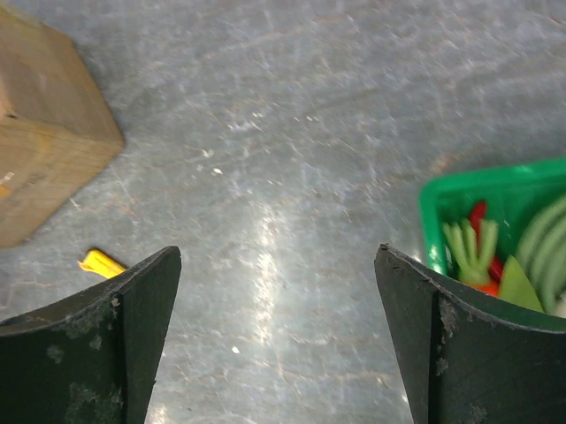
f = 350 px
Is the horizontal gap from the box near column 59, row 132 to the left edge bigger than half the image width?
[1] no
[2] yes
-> [1]
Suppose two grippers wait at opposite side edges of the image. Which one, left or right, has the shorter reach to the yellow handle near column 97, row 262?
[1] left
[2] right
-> [1]
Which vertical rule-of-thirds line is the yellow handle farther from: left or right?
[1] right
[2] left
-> [1]
